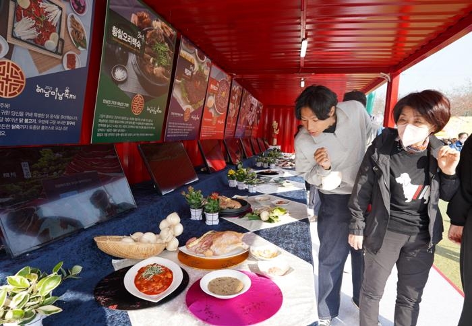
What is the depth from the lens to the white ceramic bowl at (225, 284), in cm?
108.7
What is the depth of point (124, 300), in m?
1.001
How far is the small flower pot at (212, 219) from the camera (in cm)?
184.0
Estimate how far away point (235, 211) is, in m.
2.018
